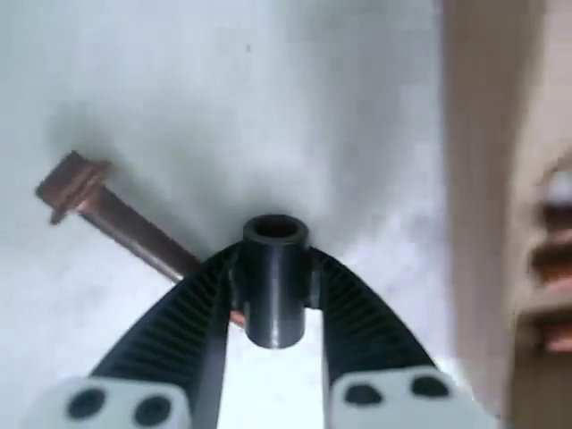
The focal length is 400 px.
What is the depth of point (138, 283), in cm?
14.3
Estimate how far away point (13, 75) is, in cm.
10.9
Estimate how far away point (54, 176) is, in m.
0.113
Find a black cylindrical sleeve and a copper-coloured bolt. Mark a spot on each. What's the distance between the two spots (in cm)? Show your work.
Black cylindrical sleeve: at (275, 296), depth ≈ 12.1 cm
Copper-coloured bolt: at (115, 220), depth ≈ 12.0 cm
Gap in the image plane ≈ 5.3 cm
Depth gap = 12.1 - 12.0 = 0.1 cm
Straight-line distance = sqrt(gap in the image plane^2 + depth gap^2) = sqrt(5.3^2 + 0.1^2) = 5.3 cm
